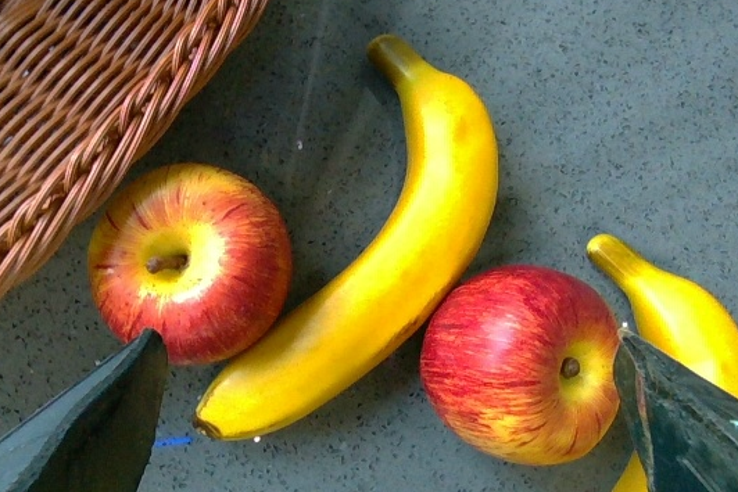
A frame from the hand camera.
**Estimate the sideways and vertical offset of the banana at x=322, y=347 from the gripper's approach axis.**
It's 14 mm to the left and 73 mm down.

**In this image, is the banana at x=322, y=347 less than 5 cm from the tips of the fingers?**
no

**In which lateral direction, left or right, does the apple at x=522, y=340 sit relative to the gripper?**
Easy: right.

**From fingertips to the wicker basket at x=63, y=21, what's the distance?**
227 mm away.

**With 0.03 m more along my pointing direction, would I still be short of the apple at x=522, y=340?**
yes

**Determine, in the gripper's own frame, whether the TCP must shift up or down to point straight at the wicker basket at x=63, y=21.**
It's up in the gripper's frame.

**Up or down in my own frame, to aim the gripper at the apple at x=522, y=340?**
For pointing at the apple at x=522, y=340, the required vertical shift in gripper coordinates is down.

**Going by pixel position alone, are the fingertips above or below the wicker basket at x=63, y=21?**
The fingertips appear below the wicker basket at x=63, y=21 in the picture.

